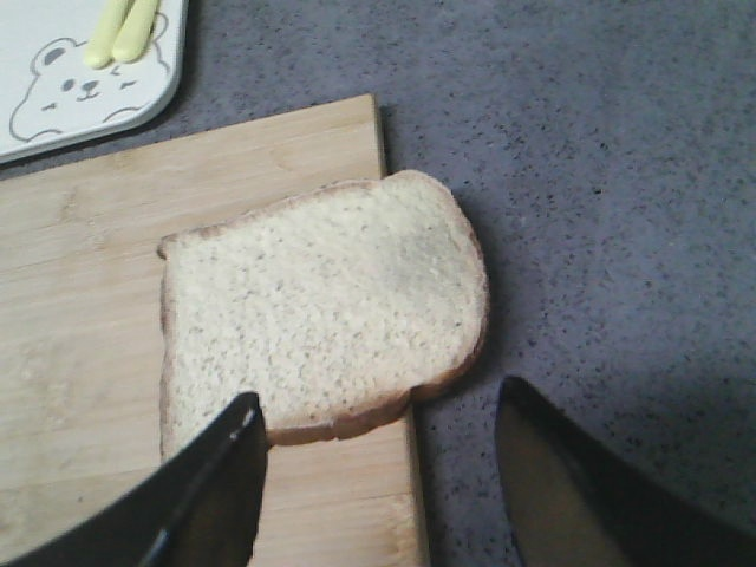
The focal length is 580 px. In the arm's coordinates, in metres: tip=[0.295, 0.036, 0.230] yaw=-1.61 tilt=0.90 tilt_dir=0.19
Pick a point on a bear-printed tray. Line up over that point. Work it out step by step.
Bear-printed tray: at (59, 103)
Going straight down, the gripper lands at: (478, 506)
Offset right in the picture ≈ -0.246 m
Offset up in the picture ≈ 0.257 m
Picture right, in the arm's axes = (cos(yaw), sin(yaw)) = (cos(-1.61), sin(-1.61)) = (-0.039, -0.999)
Picture up, in the arm's axes = (-sin(yaw), cos(yaw)) = (0.999, -0.039)
Move = offset right · picture right + offset up · picture up = -0.246 · (-0.039, -0.999) + 0.257 · (0.999, -0.039) = (0.266, 0.236) m
New position = tip + move = (0.295, 0.036) + (0.266, 0.236) = (0.561, 0.272) m
Length of the move = √(0.266² + 0.236²) = 0.356 m
Lined up to begin with (within 0.02 m)? 0.356 ≥ 0.02, so no
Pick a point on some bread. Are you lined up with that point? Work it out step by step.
Bread: at (334, 301)
Going straight down, the gripper lands at: (478, 506)
Offset right in the picture ≈ -0.045 m
Offset up in the picture ≈ 0.074 m
Picture right, in the arm's axes = (cos(yaw), sin(yaw)) = (cos(-1.61), sin(-1.61)) = (-0.039, -0.999)
Picture up, in the arm's axes = (-sin(yaw), cos(yaw)) = (0.999, -0.039)
Move = offset right · picture right + offset up · picture up = -0.045 · (-0.039, -0.999) + 0.074 · (0.999, -0.039) = (0.076, 0.042) m
New position = tip + move = (0.295, 0.036) + (0.076, 0.042) = (0.371, 0.078) m
Length of the move = √(0.076² + 0.042²) = 0.087 m
Lined up (within 0.02 m)? 0.087 ≥ 0.02, so no
